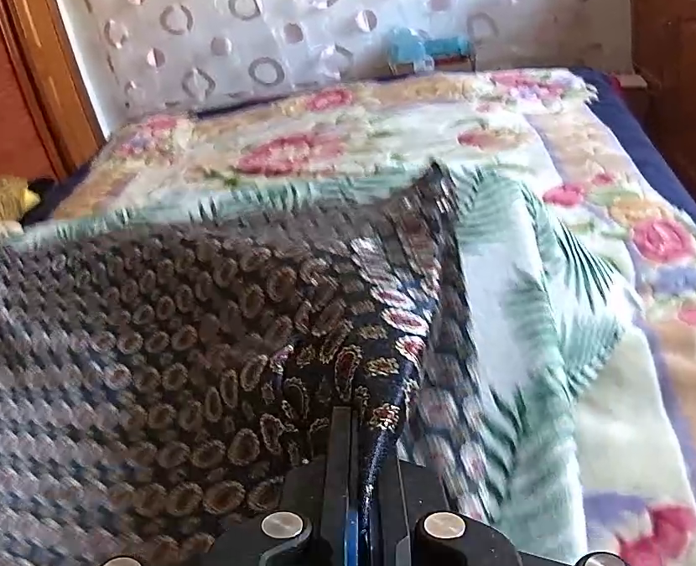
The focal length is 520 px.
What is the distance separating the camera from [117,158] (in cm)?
130.0

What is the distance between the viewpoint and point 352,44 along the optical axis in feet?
6.316

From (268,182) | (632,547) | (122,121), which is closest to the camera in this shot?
(632,547)

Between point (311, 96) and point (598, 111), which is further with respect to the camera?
point (311, 96)

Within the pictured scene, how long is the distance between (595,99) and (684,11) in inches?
24.48

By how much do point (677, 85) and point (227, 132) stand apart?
4.816 feet

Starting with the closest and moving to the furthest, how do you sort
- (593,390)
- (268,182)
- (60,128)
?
(593,390) < (268,182) < (60,128)

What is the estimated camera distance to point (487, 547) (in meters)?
0.071

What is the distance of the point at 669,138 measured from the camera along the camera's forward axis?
1.576m

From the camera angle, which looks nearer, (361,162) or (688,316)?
(688,316)

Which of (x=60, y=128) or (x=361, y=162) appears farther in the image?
(x=60, y=128)

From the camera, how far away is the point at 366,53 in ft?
6.367

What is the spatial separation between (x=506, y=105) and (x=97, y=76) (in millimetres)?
1852

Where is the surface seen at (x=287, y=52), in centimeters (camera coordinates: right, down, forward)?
(-24.7, -93.0, 196.2)

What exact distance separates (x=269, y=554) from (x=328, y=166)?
1.018 meters

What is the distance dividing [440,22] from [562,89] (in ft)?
2.673

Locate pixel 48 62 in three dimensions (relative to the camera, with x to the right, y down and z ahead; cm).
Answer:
(-125.9, -93.4, 179.9)

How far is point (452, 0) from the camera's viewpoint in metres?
1.759

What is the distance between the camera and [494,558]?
68mm

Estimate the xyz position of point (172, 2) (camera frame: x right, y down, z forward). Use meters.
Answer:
(-0.728, -1.164, 1.857)

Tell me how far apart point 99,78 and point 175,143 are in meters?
1.138

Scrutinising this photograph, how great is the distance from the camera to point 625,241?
68.0 cm

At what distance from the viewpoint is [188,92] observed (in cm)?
210.2
